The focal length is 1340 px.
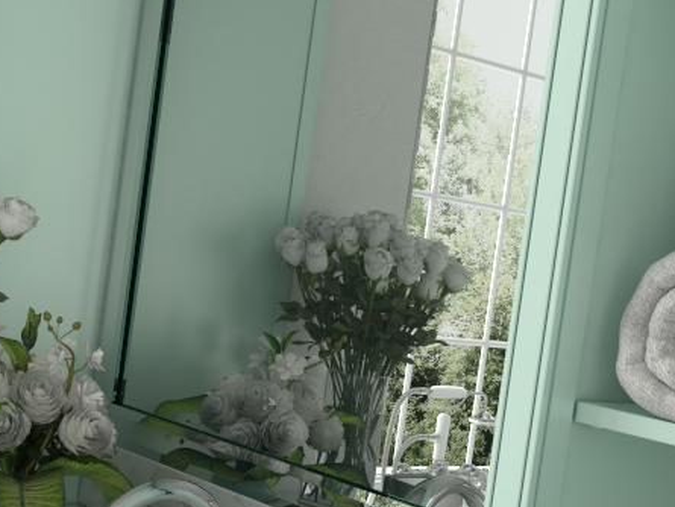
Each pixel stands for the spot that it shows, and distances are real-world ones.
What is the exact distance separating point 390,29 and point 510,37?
0.25 metres

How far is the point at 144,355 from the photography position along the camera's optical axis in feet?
8.14

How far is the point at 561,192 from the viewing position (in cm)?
117

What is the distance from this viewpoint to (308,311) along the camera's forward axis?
213 centimetres

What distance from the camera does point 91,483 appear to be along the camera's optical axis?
255 cm

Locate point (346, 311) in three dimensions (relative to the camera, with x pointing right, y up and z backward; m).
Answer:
(0.01, -0.09, -2.05)

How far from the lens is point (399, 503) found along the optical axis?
1.90 m

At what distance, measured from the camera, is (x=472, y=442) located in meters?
1.82

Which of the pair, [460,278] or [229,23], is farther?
[229,23]

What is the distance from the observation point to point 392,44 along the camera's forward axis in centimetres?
204

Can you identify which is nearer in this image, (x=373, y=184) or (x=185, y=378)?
(x=373, y=184)

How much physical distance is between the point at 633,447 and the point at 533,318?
180mm

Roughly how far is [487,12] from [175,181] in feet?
2.59

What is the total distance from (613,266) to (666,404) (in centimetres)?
16

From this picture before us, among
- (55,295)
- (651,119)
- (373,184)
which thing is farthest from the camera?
(55,295)

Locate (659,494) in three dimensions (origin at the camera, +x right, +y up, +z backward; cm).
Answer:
(31, -23, -129)

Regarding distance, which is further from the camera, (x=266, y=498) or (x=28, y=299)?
(x=28, y=299)

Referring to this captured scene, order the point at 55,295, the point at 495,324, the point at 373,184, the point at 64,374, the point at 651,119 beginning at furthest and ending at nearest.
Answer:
the point at 55,295, the point at 64,374, the point at 373,184, the point at 495,324, the point at 651,119

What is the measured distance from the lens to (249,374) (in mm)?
2228

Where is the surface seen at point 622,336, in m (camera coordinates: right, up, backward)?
(0.25, -0.07, -1.15)

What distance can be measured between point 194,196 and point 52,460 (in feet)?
1.71

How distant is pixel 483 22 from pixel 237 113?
1.91 ft

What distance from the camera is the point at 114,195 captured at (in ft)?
8.47
